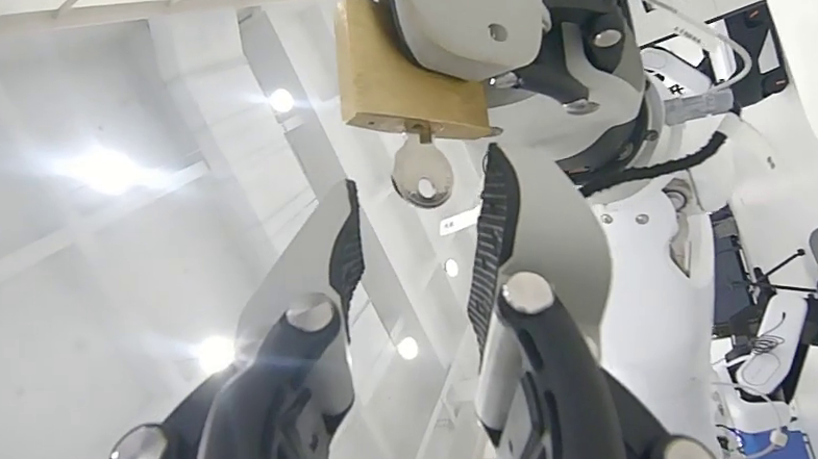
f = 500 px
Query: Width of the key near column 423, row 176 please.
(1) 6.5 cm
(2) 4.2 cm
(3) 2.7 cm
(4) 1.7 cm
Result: (4) 1.7 cm
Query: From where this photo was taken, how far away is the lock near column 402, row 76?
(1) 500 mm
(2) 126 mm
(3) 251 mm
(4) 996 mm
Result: (2) 126 mm
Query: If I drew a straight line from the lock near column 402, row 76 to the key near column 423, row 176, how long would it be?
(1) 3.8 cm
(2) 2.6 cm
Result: (2) 2.6 cm
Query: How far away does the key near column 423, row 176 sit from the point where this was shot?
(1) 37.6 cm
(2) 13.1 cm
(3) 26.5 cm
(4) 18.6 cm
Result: (2) 13.1 cm
